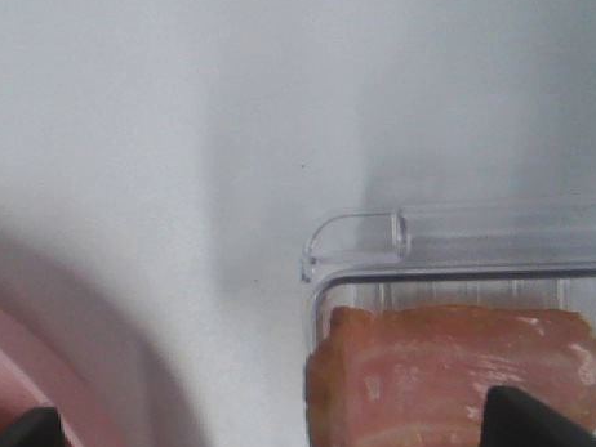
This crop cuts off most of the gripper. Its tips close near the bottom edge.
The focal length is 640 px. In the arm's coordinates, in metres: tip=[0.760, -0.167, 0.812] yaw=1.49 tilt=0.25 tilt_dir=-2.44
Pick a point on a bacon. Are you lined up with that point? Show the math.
Bacon: pixel (399, 380)
Spot straight below the gripper: (297, 342)
Gap right in the picture ≈ 0.029 m
Gap up in the picture ≈ -0.007 m
Picture right, in the arm's axes = (cos(yaw), sin(yaw)) = (cos(1.49), sin(1.49)) = (0.081, 0.997)
Picture up, in the arm's axes = (-sin(yaw), cos(yaw)) = (-0.997, 0.081)
Move = gap right · picture right + gap up · picture up = 0.029 · (0.081, 0.997) + (-0.007) · (-0.997, 0.081) = (0.009, 0.028) m
Target = tip + move = (0.760, -0.167) + (0.009, 0.028) = (0.769, -0.139) m
Length of the move = √(0.009² + 0.028²) = 0.029 m
Lined up (within 0.02 m)? 0.029 ≥ 0.02, so no
